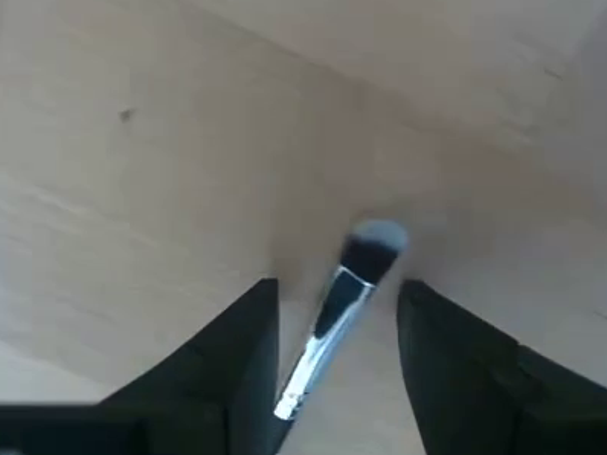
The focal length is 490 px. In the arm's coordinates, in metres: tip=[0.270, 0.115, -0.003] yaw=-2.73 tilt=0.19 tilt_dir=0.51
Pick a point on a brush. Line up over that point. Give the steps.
Brush: pixel (350, 283)
Where the gripper would land: (348, 302)
Gap right in the picture: about 0.001 m
Gap up in the picture: about 0.006 m
Picture right, in the arm's axes = (cos(yaw), sin(yaw)) = (cos(-2.73), sin(-2.73)) = (-0.916, -0.400)
Picture up, in the arm's axes = (-sin(yaw), cos(yaw)) = (0.400, -0.916)
Move = gap right * picture right + gap up * picture up = 0.001 * (-0.916, -0.400) + 0.006 * (0.400, -0.916) = (0.001, -0.006) m
Target = tip + move = (0.270, 0.115) + (0.001, -0.006) = (0.271, 0.109) m
Distance to move = sqrt(0.001^2 + (-0.006)^2) = 0.006 m
Already lined up (within 0.02 m)? 0.006 < 0.02, so yes
